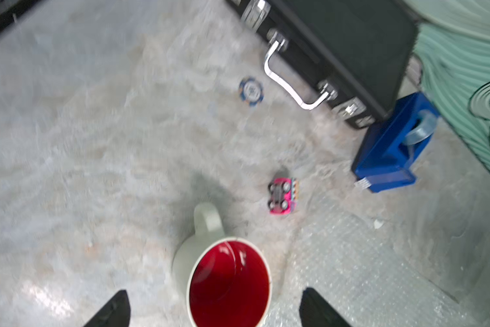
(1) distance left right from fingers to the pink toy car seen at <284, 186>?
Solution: 9.2 centimeters right, roughly.
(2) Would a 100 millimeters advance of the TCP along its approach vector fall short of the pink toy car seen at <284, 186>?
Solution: yes
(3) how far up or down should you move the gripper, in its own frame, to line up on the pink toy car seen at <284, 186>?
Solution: The gripper should go 6.8 centimeters down.
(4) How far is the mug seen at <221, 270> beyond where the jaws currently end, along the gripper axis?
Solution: Still 11.5 centimeters.
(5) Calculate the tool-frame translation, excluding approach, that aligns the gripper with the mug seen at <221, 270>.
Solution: Shift 0.5 centimeters right and 12.6 centimeters down.
